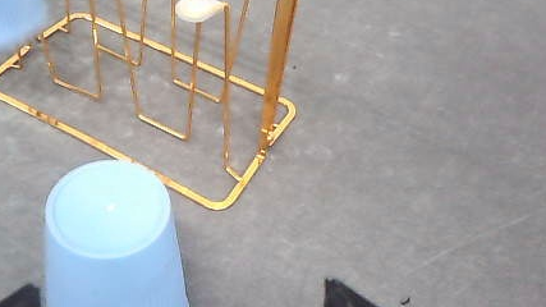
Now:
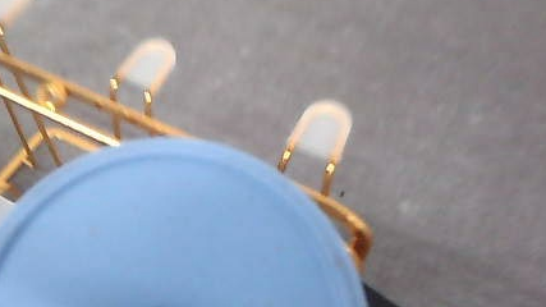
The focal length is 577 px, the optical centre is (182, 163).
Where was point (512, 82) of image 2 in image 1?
[422, 15]
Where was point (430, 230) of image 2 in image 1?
[355, 89]
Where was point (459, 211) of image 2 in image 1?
[377, 80]
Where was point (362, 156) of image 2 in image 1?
[311, 46]
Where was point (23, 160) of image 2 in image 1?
[60, 26]
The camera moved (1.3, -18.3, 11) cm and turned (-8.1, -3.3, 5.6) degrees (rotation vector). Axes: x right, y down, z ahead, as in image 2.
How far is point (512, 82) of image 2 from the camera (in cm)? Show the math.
In image 1: (422, 15)
Lens distortion: small
Without the rotation = (422, 15) rotated by (8.1, 3.3, -5.6) degrees = (455, -108)
Disparity in y = -108 - 82 = -190 px
Pixels from centre = -108 - 163 = -271 px
Depth = (focal length * move down - pixels from centre * move ahead) / disparity = (577 * (-18.3) - (-271) * 11) / (-190) = (-10559.1 - (-2981)) / (-190) = -7578.1 / (-190) = 39.9 cm
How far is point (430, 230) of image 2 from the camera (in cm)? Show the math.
In image 1: (355, 89)
Lens distortion: small
Without the rotation = (355, 89) rotated by (8.1, 3.3, -5.6) degrees = (385, -18)
Disparity in y = -18 - 230 = -248 px
Pixels from centre = -18 - 163 = -181 px
Depth = (focal length * move down - pixels from centre * move ahead) / disparity = (577 * (-18.3) - (-181) * 11) / (-248) = (-10559.1 - (-1991)) / (-248) = -8568.1 / (-248) = 34.5 cm
